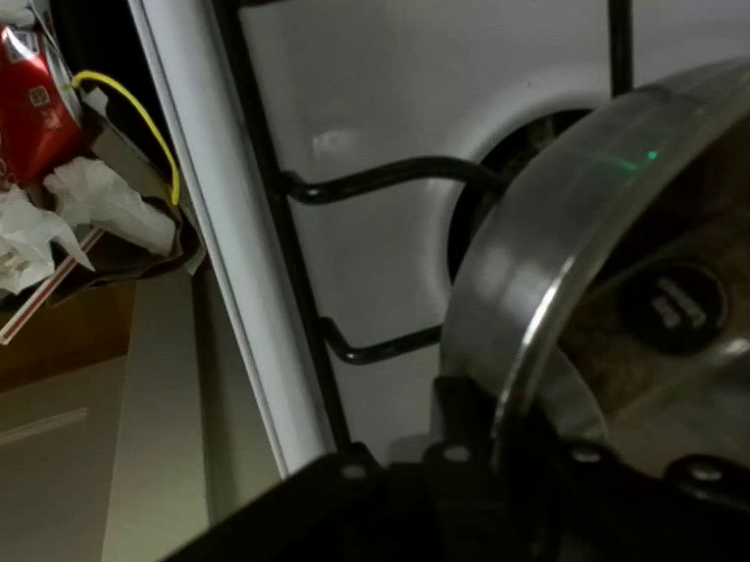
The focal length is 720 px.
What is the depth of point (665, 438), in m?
0.220
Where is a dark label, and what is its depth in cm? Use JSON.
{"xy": [672, 298], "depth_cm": 20.4}
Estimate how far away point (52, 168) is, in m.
0.483
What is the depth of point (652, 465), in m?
0.219
